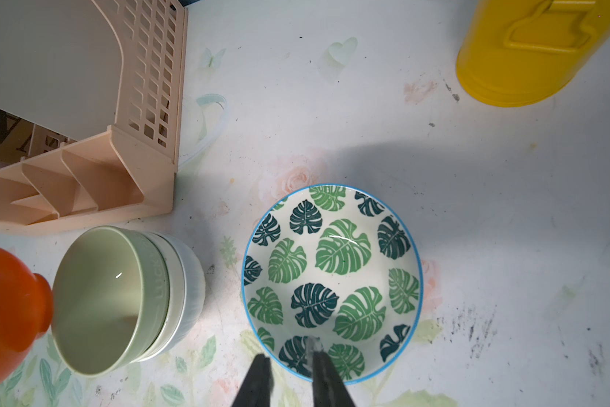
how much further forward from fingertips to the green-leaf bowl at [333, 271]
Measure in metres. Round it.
0.11 metres
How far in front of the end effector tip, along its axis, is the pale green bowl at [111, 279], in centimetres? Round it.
14 centimetres
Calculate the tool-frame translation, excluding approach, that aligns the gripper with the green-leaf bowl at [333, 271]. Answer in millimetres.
right by 41 millimetres; down by 45 millimetres
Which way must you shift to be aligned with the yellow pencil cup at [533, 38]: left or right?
right
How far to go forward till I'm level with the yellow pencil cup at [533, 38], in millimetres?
140 millimetres
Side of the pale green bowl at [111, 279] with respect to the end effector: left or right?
left
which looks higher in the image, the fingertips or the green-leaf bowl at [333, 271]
the green-leaf bowl at [333, 271]
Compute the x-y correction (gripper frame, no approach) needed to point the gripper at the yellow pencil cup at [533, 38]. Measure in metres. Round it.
right by 0.17 metres; up by 0.12 metres
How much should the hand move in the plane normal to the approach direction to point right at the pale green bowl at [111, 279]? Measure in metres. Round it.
left by 0.18 metres; down by 0.08 metres
